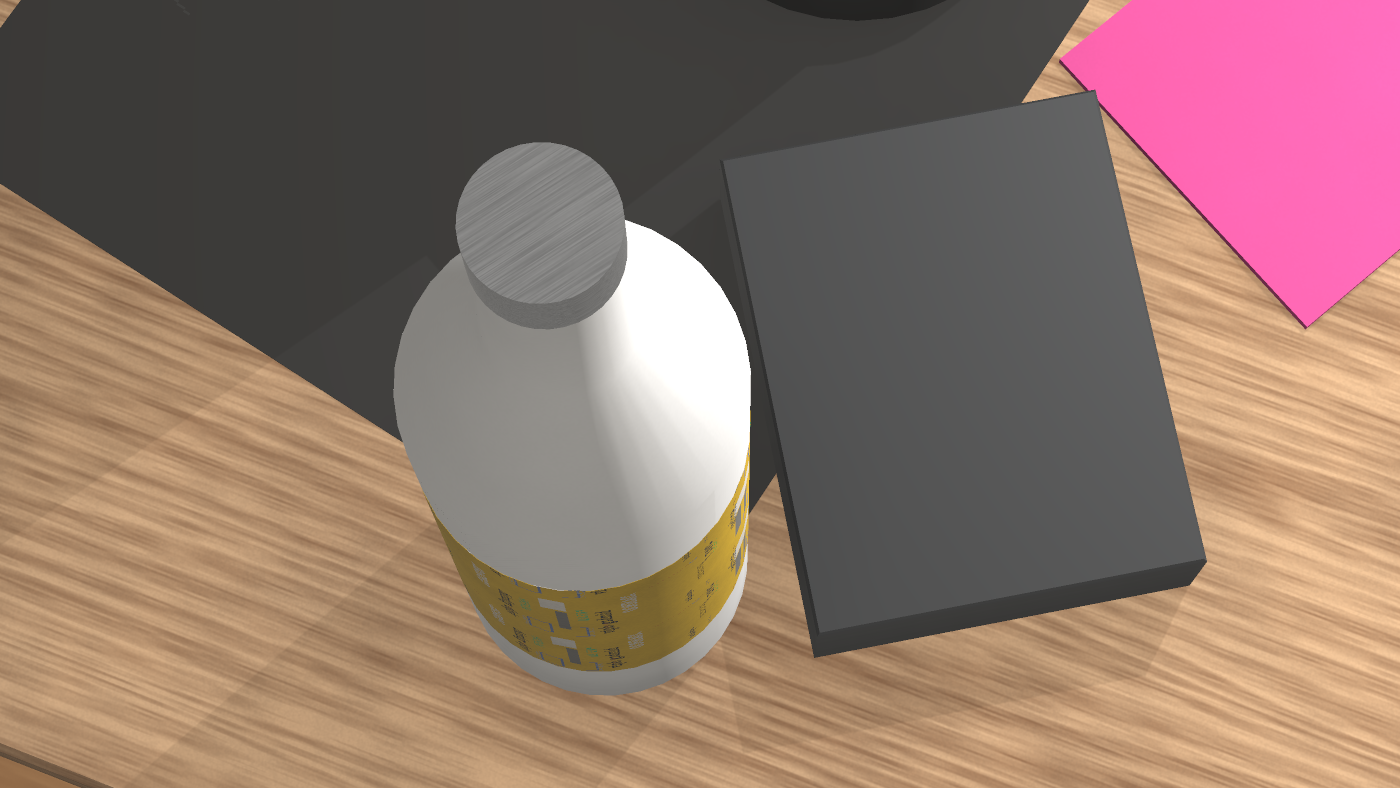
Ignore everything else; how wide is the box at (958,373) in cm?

10.4 centimetres

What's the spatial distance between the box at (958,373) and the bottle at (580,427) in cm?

22.1 centimetres

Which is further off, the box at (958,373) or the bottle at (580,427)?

The box

